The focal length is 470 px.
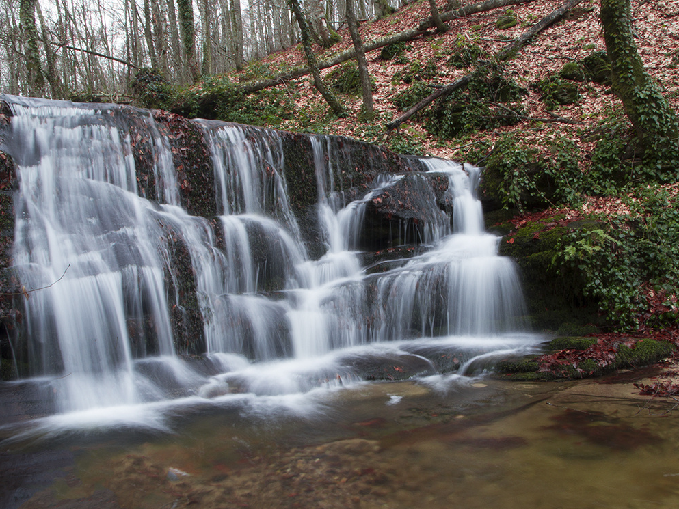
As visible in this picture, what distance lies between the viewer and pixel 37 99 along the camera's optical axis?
804cm

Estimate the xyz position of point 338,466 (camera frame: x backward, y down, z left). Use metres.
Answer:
(-3.54, 1.61, 0.01)

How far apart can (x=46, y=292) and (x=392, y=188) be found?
636 cm

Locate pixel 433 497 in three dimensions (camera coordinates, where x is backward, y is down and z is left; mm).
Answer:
(-3048, 1580, -613)

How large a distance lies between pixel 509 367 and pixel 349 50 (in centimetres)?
1780

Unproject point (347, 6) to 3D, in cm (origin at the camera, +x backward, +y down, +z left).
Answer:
(-1461, -777, -23)

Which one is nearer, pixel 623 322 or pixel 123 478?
pixel 123 478

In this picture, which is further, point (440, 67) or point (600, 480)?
point (440, 67)

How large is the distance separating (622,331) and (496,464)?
4.21 m

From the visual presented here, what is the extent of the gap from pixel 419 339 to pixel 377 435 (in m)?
3.33

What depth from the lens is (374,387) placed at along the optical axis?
218 inches

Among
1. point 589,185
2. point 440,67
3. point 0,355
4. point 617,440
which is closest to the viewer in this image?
point 617,440

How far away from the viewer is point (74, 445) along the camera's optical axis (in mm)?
4029

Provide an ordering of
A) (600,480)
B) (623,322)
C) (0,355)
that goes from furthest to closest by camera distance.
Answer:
1. (623,322)
2. (0,355)
3. (600,480)

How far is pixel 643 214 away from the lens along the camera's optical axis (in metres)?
7.71

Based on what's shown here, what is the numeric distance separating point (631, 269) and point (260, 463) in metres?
6.07

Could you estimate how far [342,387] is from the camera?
5.66 m

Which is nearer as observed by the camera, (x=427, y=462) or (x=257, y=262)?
(x=427, y=462)

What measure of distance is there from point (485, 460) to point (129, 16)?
33045 mm

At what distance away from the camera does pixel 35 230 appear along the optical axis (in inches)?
240

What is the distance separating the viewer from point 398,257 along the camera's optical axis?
883cm

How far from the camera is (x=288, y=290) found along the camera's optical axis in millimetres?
8031

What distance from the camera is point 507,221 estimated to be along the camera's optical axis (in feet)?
31.4
